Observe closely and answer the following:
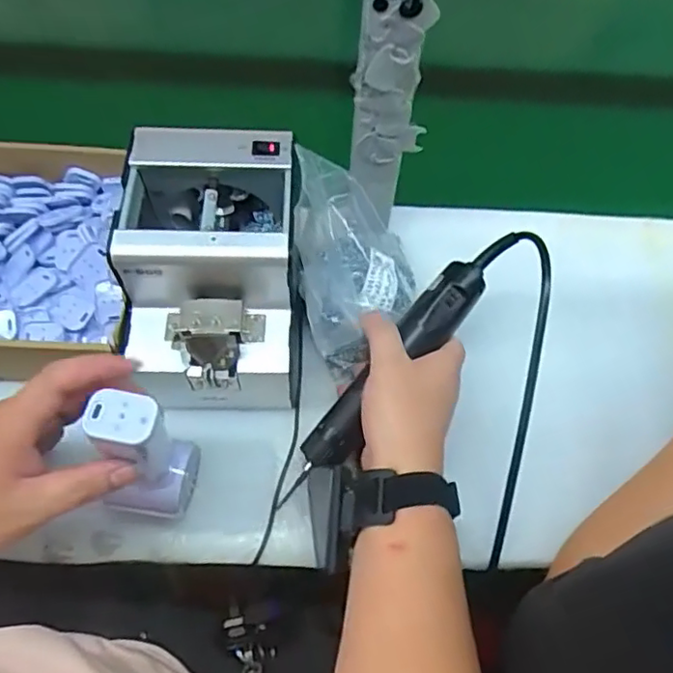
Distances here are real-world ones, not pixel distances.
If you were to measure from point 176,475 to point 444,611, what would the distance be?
0.205 metres

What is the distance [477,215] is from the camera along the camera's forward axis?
0.612 meters

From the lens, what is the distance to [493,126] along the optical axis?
0.774m

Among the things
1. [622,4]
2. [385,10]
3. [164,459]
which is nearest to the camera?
[385,10]

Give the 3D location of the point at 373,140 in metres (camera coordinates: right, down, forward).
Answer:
(0.029, -0.157, 0.489)

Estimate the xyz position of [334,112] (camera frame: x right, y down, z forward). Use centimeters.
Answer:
(-0.2, -27.6, 75.2)

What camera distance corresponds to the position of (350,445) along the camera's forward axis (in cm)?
47.1

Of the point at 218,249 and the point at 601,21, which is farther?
the point at 601,21

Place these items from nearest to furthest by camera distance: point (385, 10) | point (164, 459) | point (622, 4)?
point (385, 10), point (164, 459), point (622, 4)

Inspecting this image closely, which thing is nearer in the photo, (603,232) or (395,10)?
(395,10)

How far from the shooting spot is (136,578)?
58.4 centimetres

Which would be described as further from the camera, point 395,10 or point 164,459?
point 164,459

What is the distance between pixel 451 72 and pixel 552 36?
1.036ft

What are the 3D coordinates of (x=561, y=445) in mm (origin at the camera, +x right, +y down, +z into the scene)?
(191, 93, 524)

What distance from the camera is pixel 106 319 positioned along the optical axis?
521 millimetres

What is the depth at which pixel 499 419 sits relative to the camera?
1.792 ft

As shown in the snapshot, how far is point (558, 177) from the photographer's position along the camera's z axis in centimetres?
85.0

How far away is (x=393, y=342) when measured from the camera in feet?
1.496

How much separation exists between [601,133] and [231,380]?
61.4cm

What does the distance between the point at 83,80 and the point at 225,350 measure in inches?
19.78

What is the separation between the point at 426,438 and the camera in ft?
1.332

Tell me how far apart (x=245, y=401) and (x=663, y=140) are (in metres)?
0.663

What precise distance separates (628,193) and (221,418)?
2.239 ft
